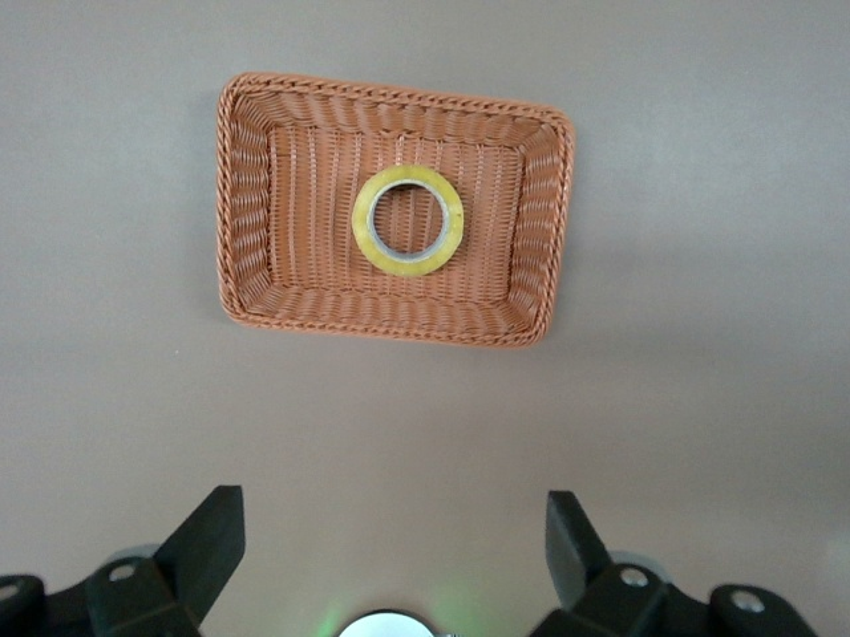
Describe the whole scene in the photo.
A reddish-brown woven basket sits on a plain grey surface with a yellow ring, which looks like a roll of tape, inside it. Two black gripper fingers reach in from the bottom corners, with part of a bright white rounded shape between them at the bottom edge.
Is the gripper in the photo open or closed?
The gripper is open.
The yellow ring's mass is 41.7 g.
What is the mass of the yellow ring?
41.7 g
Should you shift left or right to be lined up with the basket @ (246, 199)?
left
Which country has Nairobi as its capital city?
Kenya
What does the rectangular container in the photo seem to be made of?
Woven wicker or similar strands
